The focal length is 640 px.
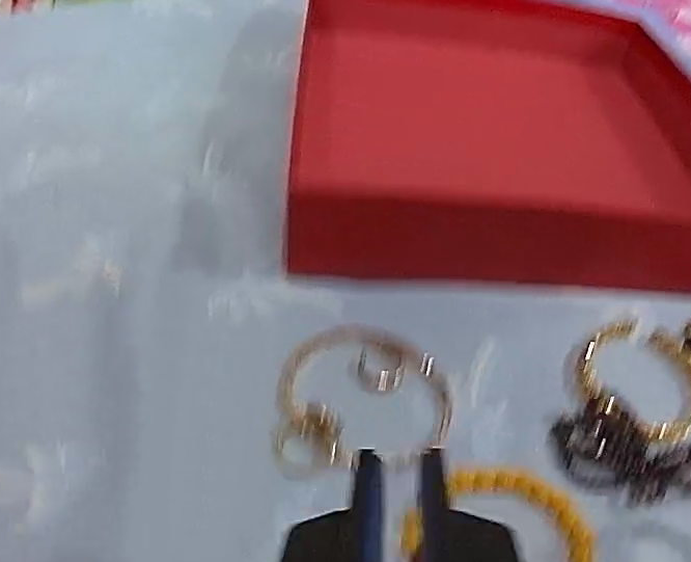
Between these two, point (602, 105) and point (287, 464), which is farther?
point (602, 105)

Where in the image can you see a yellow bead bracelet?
[578, 535]

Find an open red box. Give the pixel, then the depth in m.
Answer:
[503,145], 0.347 m

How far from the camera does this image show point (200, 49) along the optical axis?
39.5 cm

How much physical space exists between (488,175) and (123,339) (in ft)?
0.65

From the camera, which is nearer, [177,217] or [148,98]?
[177,217]

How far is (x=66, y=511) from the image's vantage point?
0.19 meters

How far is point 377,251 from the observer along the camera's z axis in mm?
249

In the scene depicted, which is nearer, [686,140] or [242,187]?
[242,187]

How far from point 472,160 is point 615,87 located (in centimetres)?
16.8

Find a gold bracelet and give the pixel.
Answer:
[648,379]

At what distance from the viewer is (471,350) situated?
24.7 cm

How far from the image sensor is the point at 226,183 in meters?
0.31

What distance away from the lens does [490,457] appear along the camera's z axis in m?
0.21

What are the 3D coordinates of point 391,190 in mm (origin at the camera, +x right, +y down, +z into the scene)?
(16, -32, 228)

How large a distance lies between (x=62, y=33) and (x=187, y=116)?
131mm

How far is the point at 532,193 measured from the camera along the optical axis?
1.050ft

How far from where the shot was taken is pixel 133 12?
0.39m

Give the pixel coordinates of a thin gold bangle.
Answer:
(363,400)

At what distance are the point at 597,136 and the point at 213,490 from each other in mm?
305

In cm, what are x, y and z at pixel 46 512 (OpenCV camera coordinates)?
(-10.1, 7.6, 18.7)
